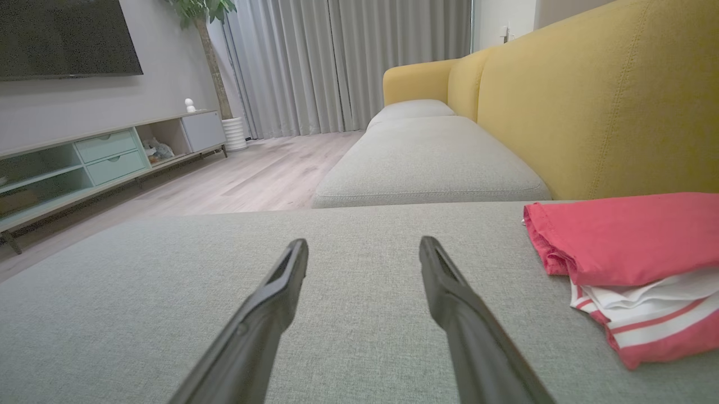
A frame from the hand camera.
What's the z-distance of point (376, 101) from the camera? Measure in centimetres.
344.1
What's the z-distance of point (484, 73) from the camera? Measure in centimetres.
129.1
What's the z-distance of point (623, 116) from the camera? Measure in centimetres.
44.5
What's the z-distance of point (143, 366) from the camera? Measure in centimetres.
21.9
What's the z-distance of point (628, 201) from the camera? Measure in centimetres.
27.9
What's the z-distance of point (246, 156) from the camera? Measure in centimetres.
287.2
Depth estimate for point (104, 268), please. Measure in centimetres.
36.8
